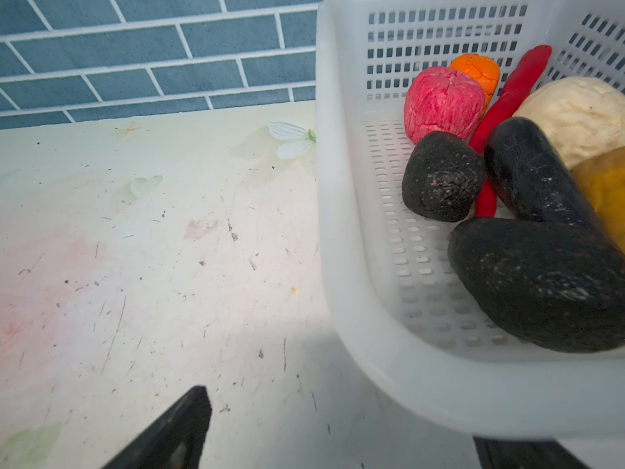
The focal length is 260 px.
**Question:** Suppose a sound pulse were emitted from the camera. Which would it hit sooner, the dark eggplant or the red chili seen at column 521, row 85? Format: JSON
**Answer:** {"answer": "the dark eggplant"}

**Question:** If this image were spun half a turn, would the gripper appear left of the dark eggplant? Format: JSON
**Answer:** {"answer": "no"}

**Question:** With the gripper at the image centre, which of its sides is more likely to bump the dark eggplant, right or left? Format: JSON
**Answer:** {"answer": "right"}

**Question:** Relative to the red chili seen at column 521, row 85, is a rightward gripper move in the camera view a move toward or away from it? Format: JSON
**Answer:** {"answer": "toward"}

